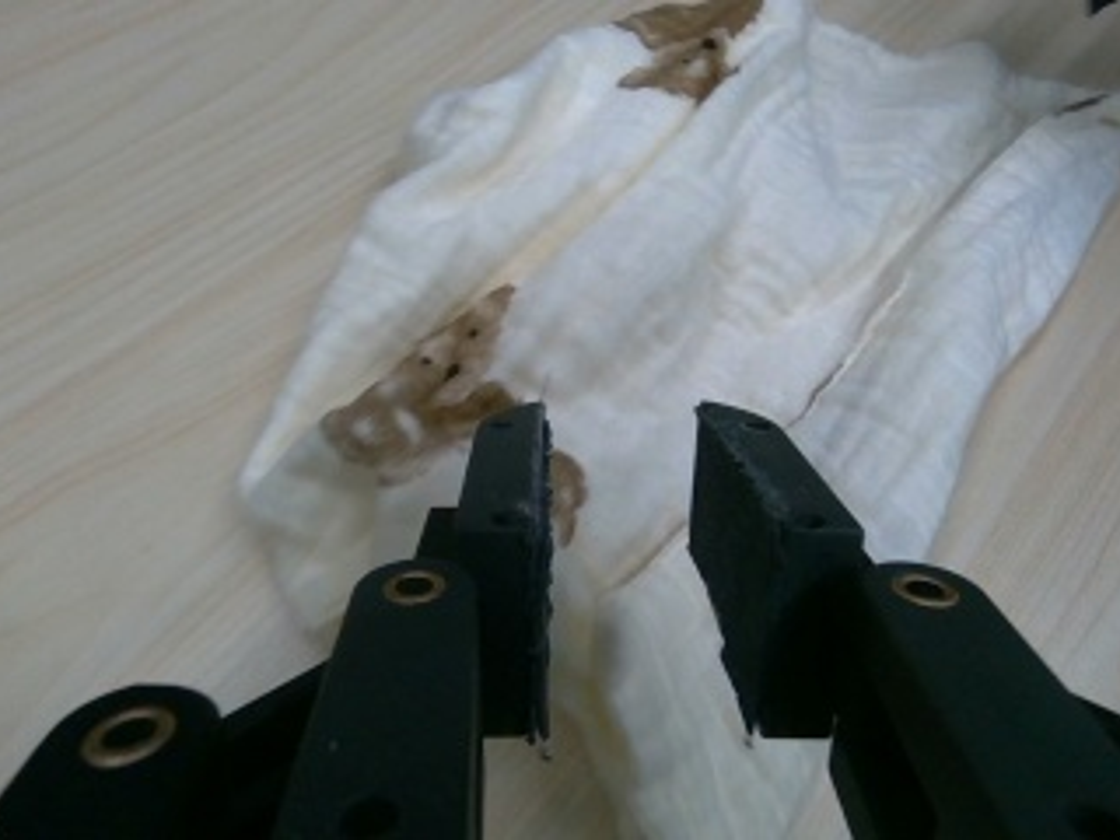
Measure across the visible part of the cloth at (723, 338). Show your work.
True span: about 15.8 cm
Edges: (410, 136), (951, 486)
Span in the image = sqrt((951 - 410)^2 + (486 - 136)^2) = 644 px
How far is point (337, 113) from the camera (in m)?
0.234
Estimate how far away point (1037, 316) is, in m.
0.208
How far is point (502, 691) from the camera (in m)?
0.080
